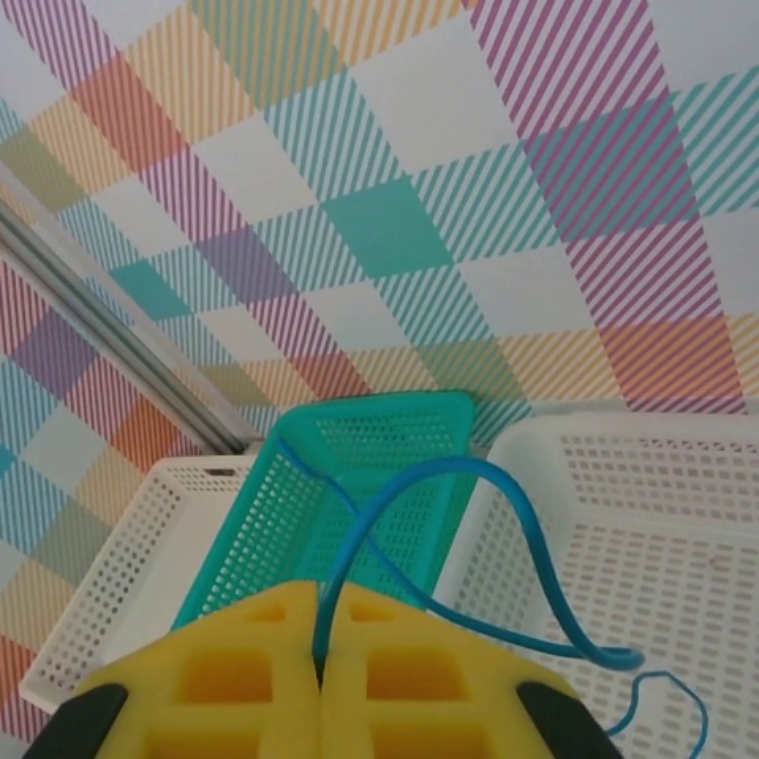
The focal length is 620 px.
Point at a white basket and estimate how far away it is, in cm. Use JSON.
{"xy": [124, 604], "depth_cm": 83.0}
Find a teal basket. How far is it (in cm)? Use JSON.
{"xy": [282, 533], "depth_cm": 71.9}
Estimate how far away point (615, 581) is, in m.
0.51
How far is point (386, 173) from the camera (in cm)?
46.6
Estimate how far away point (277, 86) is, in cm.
44.9
